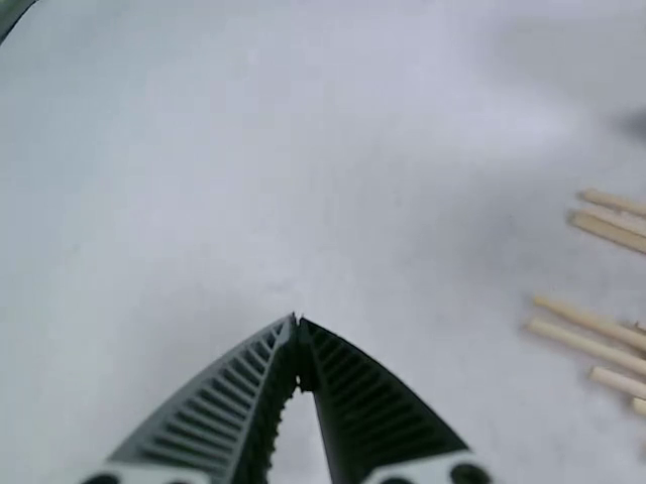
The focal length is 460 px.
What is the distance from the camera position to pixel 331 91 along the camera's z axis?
0.262 m

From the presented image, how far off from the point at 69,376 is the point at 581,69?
0.290 meters

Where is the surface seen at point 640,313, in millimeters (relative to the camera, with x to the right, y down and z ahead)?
(125, 29, 174)

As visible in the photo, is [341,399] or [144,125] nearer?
[341,399]

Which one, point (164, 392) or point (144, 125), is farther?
point (144, 125)

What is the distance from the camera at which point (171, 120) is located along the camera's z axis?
0.278 m

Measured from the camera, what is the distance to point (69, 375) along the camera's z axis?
213 mm

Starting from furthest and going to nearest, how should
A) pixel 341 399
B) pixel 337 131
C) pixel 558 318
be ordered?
pixel 337 131, pixel 558 318, pixel 341 399

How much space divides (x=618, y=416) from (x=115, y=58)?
34.3 centimetres

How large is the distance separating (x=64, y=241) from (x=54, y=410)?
90 millimetres

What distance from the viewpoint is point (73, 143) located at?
28.6 cm

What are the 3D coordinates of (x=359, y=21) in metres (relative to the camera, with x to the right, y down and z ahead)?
(0.029, -0.133, 0.285)

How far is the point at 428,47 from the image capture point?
261mm

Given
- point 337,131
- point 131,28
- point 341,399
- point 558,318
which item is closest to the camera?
point 341,399

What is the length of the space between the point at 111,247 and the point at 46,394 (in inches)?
2.97

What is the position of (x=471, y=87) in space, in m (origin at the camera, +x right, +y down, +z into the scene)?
(0.083, -0.078, 0.240)

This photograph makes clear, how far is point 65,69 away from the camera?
323mm

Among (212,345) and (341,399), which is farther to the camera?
(212,345)

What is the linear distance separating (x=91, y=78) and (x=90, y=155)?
0.070 m

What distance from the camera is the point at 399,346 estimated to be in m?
0.189

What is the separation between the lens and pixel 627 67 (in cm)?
22.8

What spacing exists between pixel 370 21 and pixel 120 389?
0.810ft

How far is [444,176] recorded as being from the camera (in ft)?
0.721
